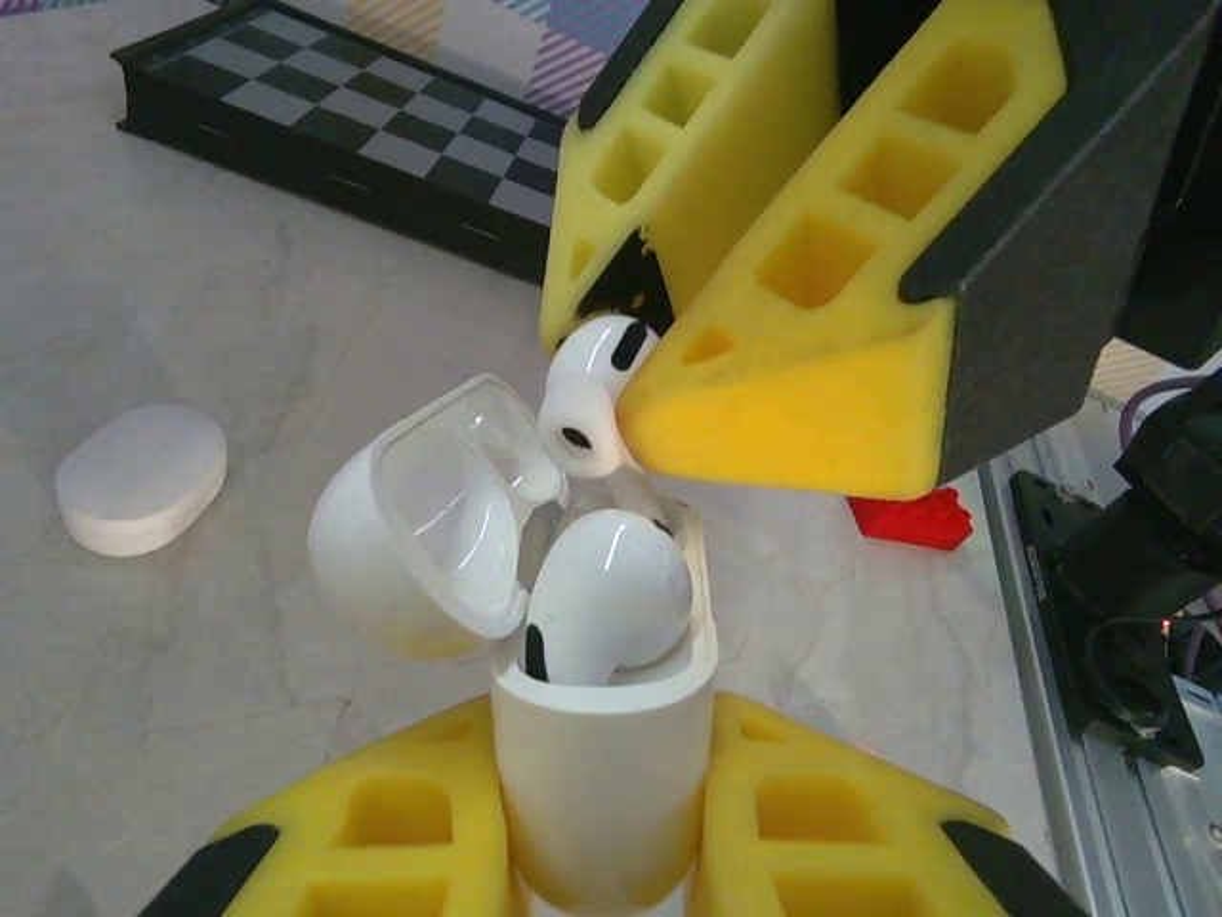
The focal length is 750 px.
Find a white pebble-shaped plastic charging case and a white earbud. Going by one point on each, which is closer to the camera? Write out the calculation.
White pebble-shaped plastic charging case: at (142, 478), depth ≈ 25.3 cm
White earbud: at (608, 610), depth ≈ 6.5 cm
Compare the depths: 6.5 < 25.3
Closer: white earbud
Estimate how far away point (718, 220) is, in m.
0.106
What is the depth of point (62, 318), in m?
0.322
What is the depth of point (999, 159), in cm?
7.3
